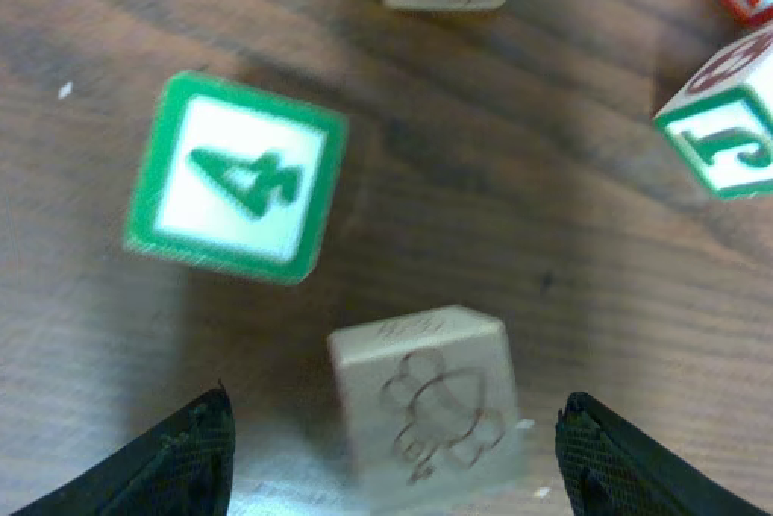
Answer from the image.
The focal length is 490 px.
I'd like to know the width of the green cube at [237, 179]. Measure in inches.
Maybe 1.2 in.
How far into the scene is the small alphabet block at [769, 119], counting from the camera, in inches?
Roughly 4.1 in.
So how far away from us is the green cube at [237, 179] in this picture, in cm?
8.1 cm, roughly.
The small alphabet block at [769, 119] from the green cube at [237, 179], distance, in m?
Looks like 0.110 m.
